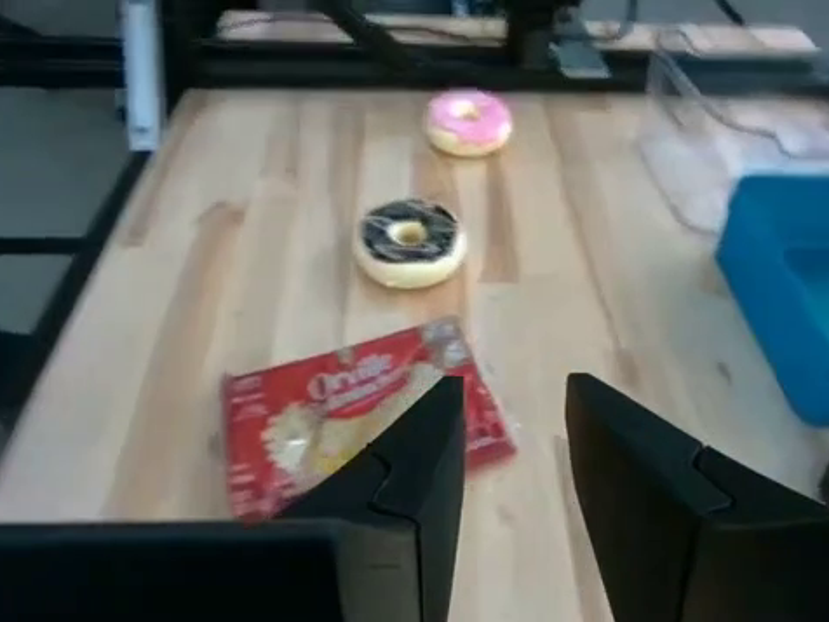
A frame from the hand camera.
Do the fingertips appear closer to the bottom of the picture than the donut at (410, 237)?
yes
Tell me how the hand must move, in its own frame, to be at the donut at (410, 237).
0.060 m left; 0.043 m down; 0.320 m forward
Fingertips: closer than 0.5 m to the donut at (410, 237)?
yes
